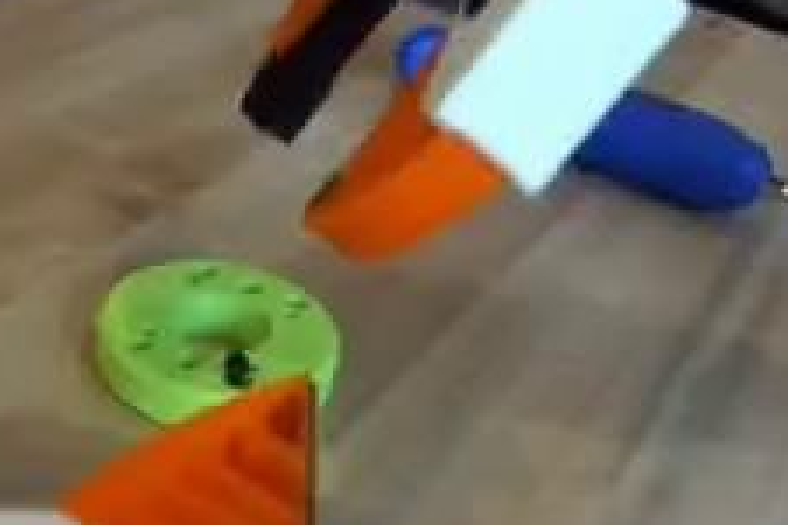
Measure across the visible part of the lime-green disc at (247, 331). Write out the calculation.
Actual span ≈ 8.9 cm
Opposite edges: (94, 353), (330, 320)
Span in pixels = √((330 - 94)² + (353 - 320)²) = 238 px
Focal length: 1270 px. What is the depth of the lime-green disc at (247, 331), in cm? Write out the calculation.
Depth = focal length × actual span / span in pixels = 1270 × 8.9 / 238 = 47.5 cm
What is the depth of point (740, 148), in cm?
63.0
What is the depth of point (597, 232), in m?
0.61
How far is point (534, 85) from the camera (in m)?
0.30
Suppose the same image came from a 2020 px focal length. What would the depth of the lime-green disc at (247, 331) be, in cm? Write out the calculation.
Depth = focal length × actual span / span in pixels = 2020 × 8.9 / 238 = 75.5 cm
